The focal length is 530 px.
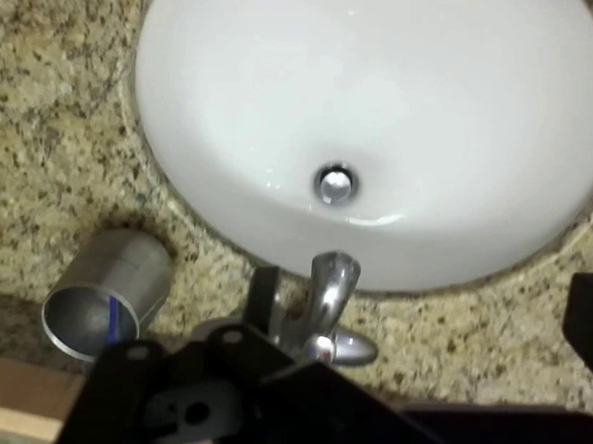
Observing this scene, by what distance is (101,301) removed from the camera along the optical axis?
0.482 meters

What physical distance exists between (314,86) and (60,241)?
0.301 m

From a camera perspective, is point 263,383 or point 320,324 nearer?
point 263,383

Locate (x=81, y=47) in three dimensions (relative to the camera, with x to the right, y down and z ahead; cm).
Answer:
(-17.7, -14.4, 45.1)

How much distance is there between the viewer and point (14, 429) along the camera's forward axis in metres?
0.456

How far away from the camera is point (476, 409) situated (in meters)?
0.094

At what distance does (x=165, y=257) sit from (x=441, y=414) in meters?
0.409

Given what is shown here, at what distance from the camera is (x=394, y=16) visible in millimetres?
413

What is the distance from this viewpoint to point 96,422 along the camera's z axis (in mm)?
90

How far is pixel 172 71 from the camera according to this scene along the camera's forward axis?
0.463 m

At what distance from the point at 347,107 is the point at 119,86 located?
0.197 metres

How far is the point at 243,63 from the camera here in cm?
45.1

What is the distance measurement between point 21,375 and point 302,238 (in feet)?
0.912

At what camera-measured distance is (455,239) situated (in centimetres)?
50.2

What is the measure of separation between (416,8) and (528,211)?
0.209 metres

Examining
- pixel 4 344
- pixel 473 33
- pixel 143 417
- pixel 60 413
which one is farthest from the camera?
pixel 4 344

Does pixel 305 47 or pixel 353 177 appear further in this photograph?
pixel 353 177

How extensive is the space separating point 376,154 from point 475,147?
0.087 metres

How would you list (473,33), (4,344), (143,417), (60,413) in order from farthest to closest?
(4,344)
(60,413)
(473,33)
(143,417)

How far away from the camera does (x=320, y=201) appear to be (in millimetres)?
501

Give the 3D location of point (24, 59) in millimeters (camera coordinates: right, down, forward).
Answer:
(-227, -136, 460)

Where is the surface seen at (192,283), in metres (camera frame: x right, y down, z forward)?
(-0.106, 0.064, 0.549)

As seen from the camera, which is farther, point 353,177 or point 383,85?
point 353,177
